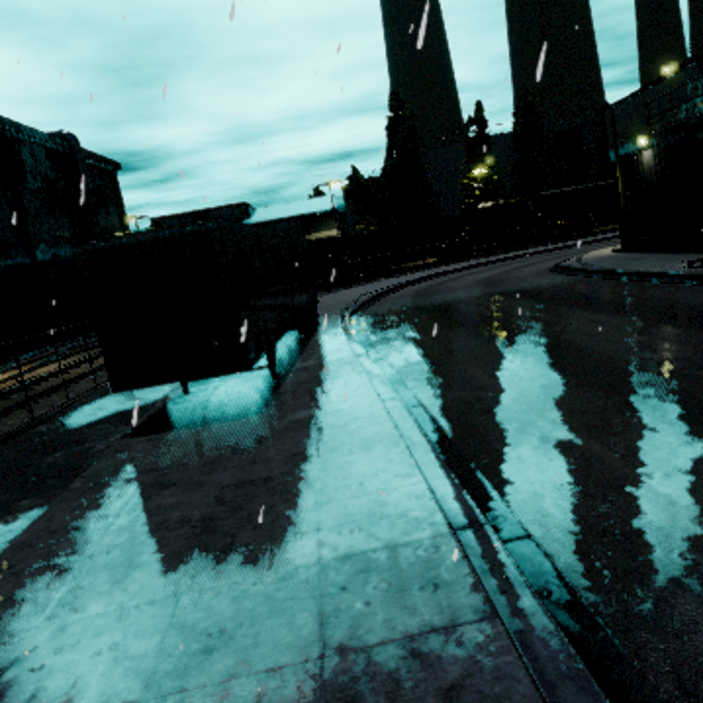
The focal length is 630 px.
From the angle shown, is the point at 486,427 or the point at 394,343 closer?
the point at 486,427

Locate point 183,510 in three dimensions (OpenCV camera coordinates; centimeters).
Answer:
(-203, 194, 778)

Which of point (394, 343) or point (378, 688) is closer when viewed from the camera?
point (378, 688)

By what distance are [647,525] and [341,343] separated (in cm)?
1418

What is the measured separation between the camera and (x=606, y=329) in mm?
15171

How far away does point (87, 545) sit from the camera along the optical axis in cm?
727

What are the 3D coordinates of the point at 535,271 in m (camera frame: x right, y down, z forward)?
(10.77, -4.65, 35.86)

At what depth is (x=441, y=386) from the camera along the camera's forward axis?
41.4 ft

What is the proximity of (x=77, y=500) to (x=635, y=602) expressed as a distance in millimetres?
7356

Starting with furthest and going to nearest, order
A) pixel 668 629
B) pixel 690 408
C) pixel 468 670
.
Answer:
pixel 690 408
pixel 668 629
pixel 468 670

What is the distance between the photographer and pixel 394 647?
434 centimetres

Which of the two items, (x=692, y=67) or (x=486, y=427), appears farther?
(x=692, y=67)

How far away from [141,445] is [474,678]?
28.8ft

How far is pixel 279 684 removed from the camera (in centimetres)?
421

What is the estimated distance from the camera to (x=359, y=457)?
845cm

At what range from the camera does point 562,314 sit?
61.6 feet

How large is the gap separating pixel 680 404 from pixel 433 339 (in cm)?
1008

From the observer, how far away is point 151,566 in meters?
6.38

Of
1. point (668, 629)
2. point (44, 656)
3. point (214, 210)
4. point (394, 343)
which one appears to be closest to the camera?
point (668, 629)

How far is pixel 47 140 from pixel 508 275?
36.5 m

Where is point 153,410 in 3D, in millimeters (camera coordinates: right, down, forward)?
(-4454, 1336, 14487)

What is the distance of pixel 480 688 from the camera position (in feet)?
12.4

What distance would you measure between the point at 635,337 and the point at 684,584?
9.90 metres
